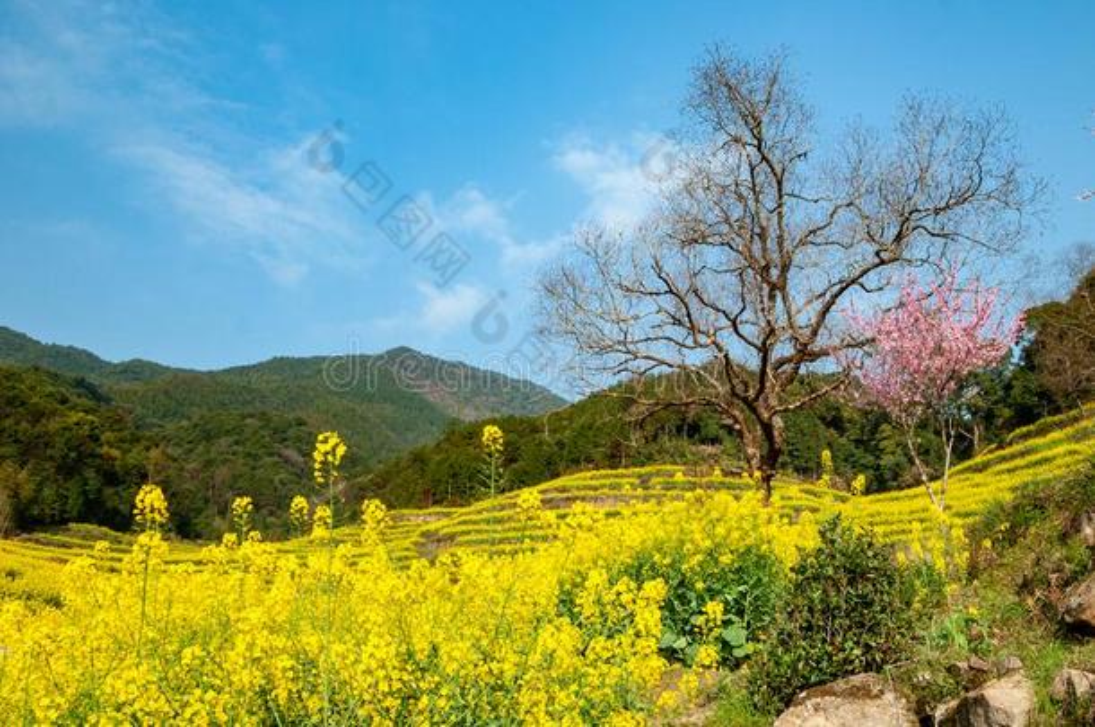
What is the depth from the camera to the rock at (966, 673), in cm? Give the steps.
Edges: (954, 682), (990, 663)
Real size across the line of sight ≈ 28.7 cm
Apparent size = sqrt((990 - 954)^2 + (682 - 663)^2) = 41 px
Focal length ≈ 840 px
Depth = focal length * real size / apparent size = 840 * 28.7 / 41 = 588.0 cm
